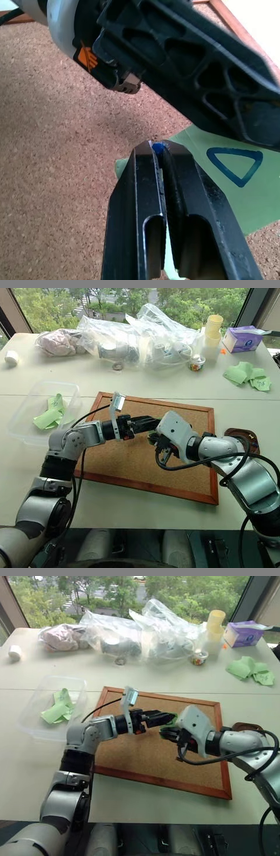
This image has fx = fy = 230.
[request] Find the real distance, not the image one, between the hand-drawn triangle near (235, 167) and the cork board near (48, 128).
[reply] 133 millimetres.
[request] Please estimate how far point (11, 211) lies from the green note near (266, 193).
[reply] 142 millimetres.
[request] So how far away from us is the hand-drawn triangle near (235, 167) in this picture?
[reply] 102 millimetres.
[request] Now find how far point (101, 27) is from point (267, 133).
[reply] 70 millimetres.
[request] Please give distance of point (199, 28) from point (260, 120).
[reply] 34 millimetres.
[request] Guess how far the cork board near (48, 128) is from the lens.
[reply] 172 millimetres.
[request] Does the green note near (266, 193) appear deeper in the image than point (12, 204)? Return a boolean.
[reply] False
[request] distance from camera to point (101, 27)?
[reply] 87 millimetres.
